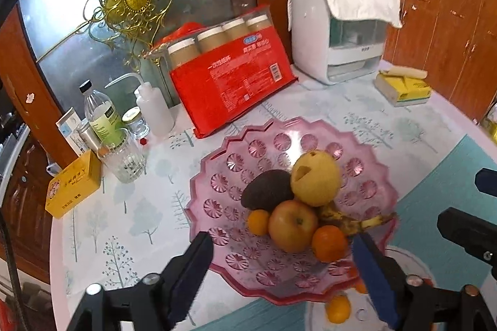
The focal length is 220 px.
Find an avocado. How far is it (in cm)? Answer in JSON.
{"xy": [270, 188], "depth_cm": 29.7}
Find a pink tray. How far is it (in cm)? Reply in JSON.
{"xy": [248, 260], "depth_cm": 25.8}
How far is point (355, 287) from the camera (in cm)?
24.2
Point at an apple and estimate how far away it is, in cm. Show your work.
Pixel: (292, 225)
Edges: (283, 249), (301, 202)
Size in pixels = √((301 − 283)² + (249 − 202)²) = 50 px
Actual size ≈ 6.3 cm
Depth = focal length × actual size ÷ size in pixels = 220 × 6.3 ÷ 50 = 27.7 cm
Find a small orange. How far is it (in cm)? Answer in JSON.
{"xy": [328, 241], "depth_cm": 23.9}
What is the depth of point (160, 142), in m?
0.446
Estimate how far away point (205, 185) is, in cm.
30.1
